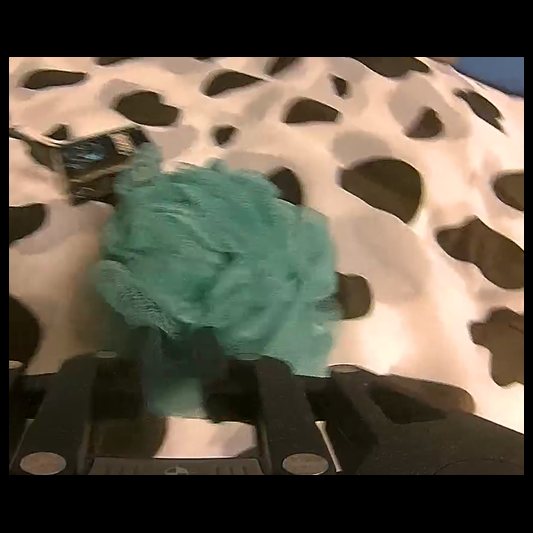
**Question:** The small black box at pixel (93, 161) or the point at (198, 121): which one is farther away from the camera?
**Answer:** The point at (198, 121).

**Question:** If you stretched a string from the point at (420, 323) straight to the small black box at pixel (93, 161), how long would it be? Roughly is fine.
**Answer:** About 24 cm.

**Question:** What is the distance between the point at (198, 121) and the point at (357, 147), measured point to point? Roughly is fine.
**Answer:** About 14 cm.

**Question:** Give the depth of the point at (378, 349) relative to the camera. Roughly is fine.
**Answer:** About 24 cm.

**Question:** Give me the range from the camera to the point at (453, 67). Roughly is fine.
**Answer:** About 45 cm.

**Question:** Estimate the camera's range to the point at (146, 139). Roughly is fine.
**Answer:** About 31 cm.

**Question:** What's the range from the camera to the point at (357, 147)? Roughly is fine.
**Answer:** About 35 cm.

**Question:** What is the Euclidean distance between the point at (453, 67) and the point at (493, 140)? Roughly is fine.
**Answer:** About 14 cm.

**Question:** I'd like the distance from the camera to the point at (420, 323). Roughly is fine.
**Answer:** About 25 cm.

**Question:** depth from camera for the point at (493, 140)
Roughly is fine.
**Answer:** About 36 cm.

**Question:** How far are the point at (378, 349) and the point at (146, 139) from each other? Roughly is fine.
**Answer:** About 22 cm.

